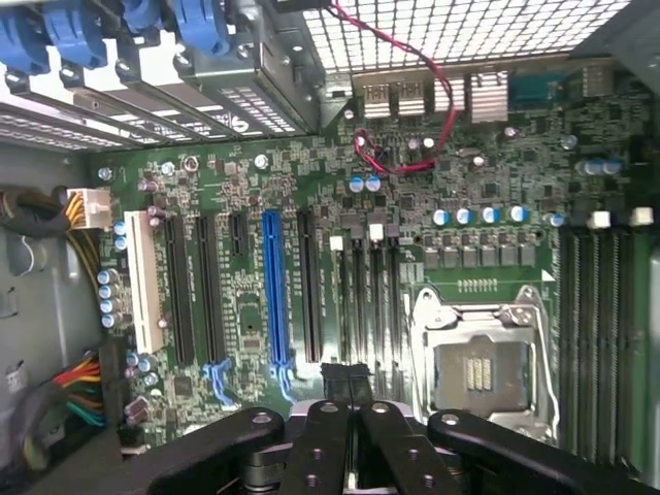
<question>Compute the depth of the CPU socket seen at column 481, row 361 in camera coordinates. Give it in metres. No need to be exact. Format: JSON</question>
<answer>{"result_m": 0.23}</answer>
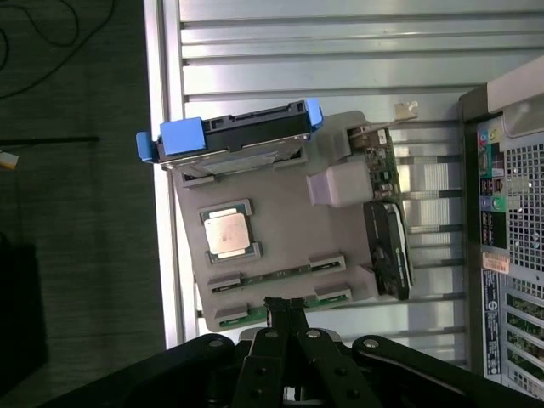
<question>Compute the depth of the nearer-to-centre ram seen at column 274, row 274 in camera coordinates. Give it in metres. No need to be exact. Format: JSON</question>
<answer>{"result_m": 0.36}</answer>
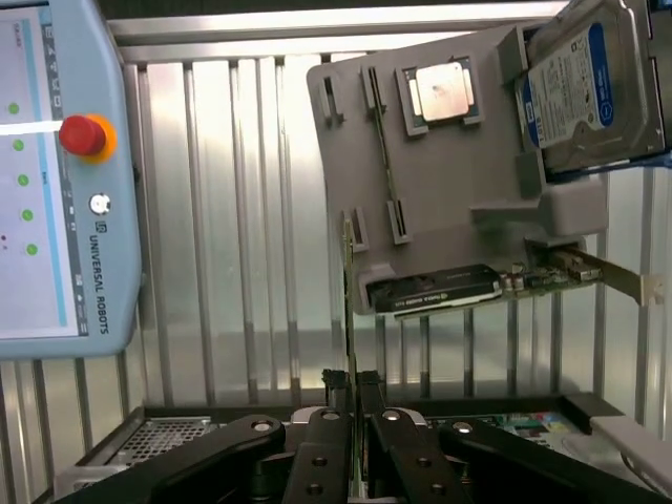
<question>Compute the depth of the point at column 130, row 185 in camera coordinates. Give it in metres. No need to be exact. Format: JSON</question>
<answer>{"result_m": 0.32}</answer>
